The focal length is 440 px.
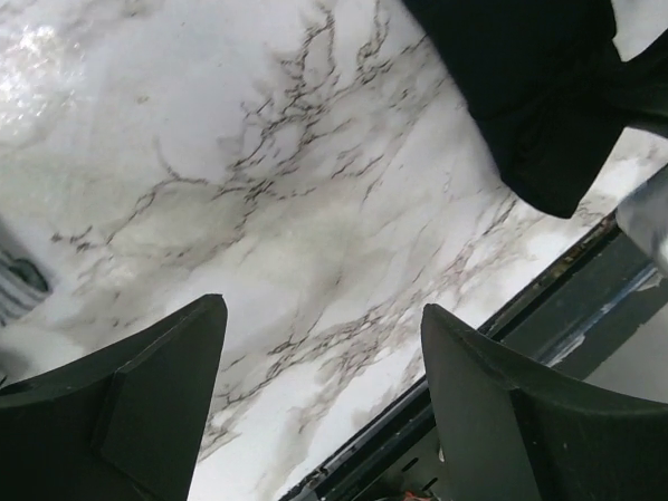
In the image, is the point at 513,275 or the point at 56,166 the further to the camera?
the point at 513,275

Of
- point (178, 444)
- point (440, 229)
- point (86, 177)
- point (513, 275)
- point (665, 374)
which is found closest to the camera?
point (178, 444)

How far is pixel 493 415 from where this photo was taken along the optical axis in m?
0.078

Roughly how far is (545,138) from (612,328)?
0.236 meters

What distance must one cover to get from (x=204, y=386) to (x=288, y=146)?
119mm

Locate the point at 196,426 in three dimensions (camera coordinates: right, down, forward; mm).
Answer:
(-37, 47, 115)

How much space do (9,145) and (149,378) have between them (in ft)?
0.416

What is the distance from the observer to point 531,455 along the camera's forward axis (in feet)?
0.205

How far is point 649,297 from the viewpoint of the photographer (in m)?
0.388

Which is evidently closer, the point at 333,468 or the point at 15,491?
the point at 15,491

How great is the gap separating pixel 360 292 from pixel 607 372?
1.004 ft

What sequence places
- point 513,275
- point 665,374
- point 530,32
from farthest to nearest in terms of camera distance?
point 665,374, point 513,275, point 530,32

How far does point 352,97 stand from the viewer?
8.13 inches

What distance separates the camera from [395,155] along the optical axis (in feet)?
0.750

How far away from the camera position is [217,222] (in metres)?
0.203

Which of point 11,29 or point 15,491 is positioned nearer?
point 15,491

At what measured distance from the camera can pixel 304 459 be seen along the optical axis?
0.289 metres

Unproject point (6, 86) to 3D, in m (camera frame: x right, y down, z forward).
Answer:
(-0.115, -0.057, 0.153)

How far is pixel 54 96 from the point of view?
6.27 inches

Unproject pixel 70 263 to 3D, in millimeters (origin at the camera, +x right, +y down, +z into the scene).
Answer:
(-111, 6, 183)

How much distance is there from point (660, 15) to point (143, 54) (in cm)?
29.8

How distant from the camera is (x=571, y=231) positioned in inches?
12.30

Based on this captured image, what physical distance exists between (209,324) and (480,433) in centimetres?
7.9
